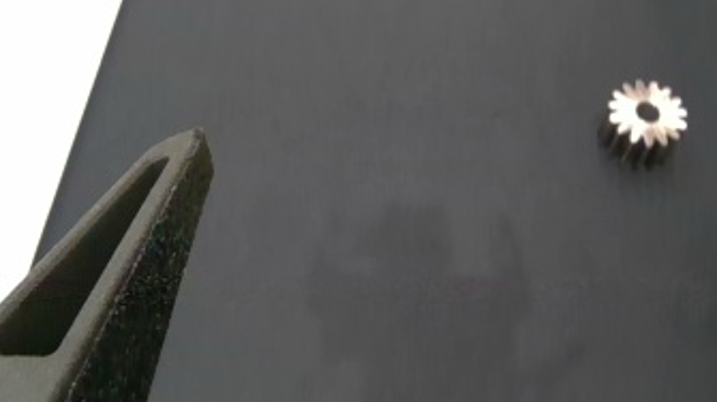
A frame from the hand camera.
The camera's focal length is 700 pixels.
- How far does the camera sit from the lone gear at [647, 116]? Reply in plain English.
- It's 43.8 cm away.
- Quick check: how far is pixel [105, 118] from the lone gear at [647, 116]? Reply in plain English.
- The distance is about 36.3 cm.
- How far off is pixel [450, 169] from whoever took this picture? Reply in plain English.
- Approximately 45.3 cm.
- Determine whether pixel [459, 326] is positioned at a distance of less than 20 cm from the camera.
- no
